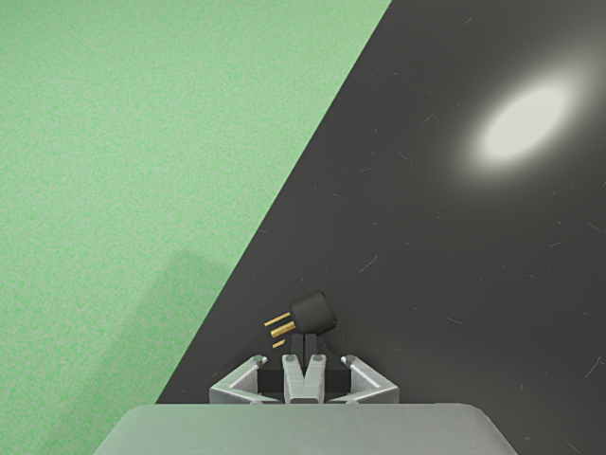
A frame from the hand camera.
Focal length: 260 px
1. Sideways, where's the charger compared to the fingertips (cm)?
0.2 centimetres to the right.
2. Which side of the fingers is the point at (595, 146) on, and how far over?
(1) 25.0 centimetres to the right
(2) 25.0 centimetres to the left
1
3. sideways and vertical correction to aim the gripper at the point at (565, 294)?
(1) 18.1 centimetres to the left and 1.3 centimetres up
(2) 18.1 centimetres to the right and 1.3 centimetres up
2
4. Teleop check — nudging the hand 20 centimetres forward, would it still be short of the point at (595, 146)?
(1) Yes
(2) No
2
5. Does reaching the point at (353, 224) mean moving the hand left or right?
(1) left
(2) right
2
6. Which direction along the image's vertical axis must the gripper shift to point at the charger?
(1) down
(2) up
2
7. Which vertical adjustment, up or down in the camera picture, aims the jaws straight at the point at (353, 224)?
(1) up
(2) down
1
